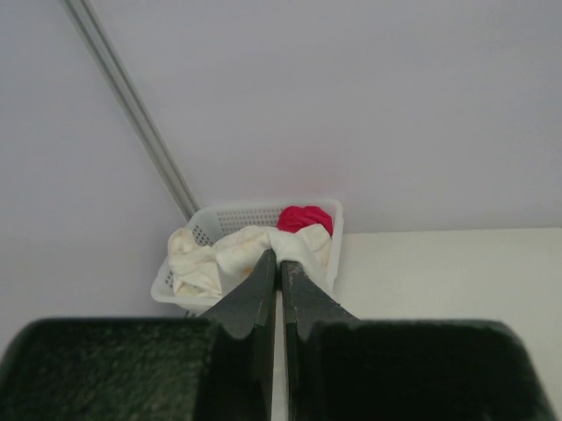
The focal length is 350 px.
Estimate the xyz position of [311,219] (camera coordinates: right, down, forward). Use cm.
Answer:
(5.7, 0.7, 69.3)

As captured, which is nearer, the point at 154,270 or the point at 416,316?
the point at 416,316

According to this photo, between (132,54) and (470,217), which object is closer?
(132,54)

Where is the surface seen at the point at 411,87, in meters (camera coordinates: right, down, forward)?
(0.198, -0.199, 0.528)

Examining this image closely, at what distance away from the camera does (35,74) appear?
1.586 ft

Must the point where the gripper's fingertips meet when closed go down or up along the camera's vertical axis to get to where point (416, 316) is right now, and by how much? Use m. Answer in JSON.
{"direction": "down", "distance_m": 0.151}

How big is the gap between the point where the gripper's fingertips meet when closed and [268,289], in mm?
52

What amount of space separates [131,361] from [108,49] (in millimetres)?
683

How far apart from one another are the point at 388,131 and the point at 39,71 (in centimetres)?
54.2

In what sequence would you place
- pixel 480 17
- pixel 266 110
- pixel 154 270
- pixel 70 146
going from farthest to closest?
pixel 154 270 > pixel 266 110 > pixel 70 146 > pixel 480 17

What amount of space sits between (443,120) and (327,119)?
0.187m

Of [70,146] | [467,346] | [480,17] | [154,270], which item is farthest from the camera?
[154,270]

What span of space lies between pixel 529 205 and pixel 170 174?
0.700 m

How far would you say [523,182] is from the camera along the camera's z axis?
0.593 meters

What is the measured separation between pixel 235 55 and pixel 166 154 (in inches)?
10.46

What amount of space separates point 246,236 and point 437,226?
0.390 m

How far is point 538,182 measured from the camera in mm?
586

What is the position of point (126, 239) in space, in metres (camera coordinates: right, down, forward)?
(-0.287, 0.044, 0.632)

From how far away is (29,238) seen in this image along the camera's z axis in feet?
1.527

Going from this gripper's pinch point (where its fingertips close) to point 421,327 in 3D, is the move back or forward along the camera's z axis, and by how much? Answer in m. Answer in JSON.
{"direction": "back", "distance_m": 0.116}

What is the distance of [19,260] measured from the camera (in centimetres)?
45.2

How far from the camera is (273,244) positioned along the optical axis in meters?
0.146

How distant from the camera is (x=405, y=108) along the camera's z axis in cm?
55.2

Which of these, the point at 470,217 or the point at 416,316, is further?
the point at 470,217

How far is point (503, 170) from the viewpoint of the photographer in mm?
586

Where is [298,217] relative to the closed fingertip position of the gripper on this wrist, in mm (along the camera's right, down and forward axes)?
(33, -13, 557)

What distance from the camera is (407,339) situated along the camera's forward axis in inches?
1.28
